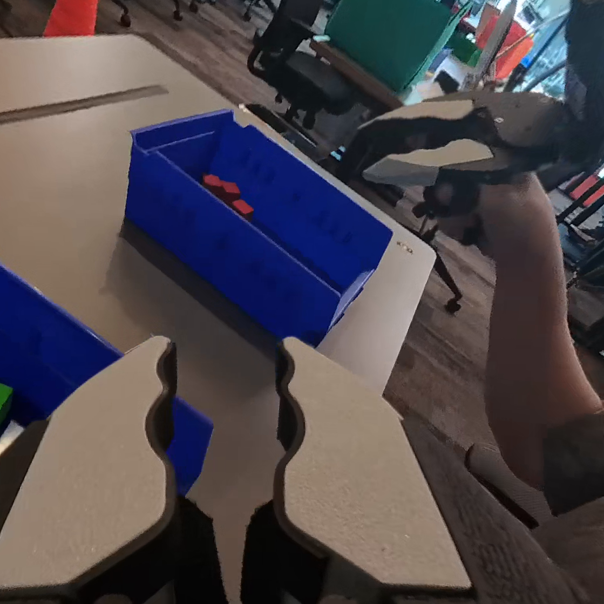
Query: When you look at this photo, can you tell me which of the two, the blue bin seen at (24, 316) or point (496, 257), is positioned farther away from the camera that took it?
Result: Farther: point (496, 257)
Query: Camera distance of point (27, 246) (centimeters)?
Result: It's roughly 41.6 cm from the lens.
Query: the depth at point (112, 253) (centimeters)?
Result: Its depth is about 47.4 cm.
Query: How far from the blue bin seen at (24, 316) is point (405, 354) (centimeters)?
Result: About 188.2 cm, straight-line.
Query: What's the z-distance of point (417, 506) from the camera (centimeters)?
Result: Its depth is about 7.3 cm.
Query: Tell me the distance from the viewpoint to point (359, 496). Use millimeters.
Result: The camera is 74 mm from point (359, 496).
